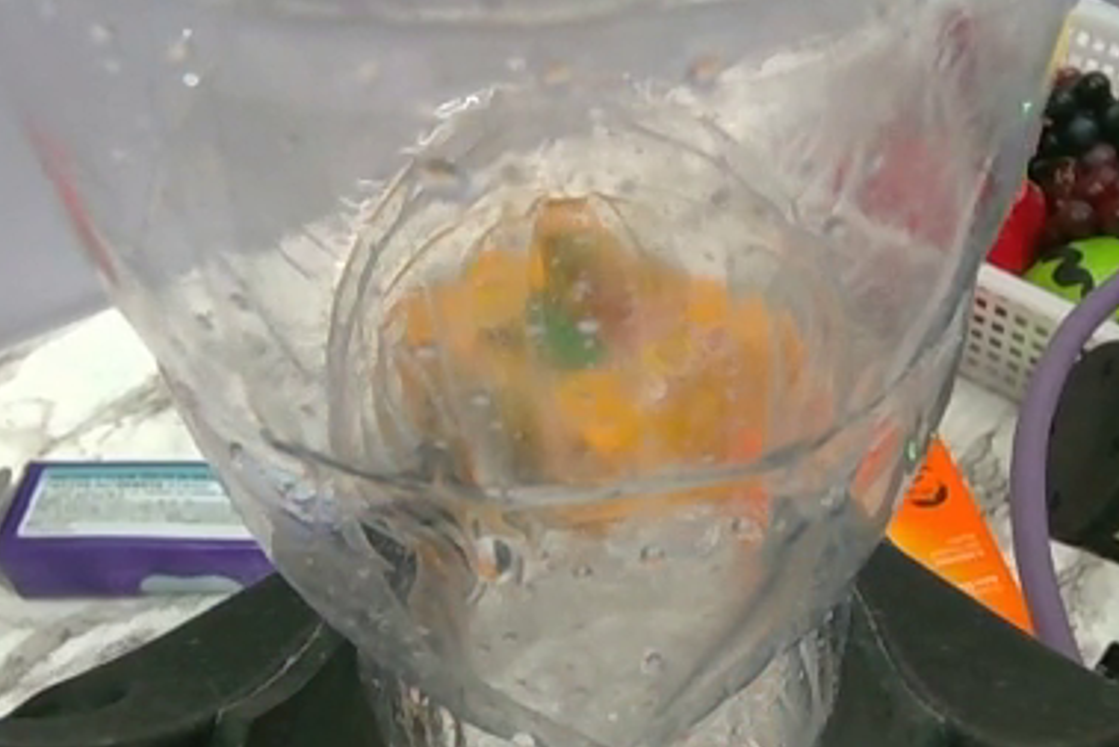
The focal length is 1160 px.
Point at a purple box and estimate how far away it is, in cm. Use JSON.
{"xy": [81, 527], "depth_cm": 49.5}
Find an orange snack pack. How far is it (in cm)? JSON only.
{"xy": [940, 527], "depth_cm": 52.2}
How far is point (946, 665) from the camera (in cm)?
8.1
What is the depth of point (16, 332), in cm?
62.6
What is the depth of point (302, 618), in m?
0.09
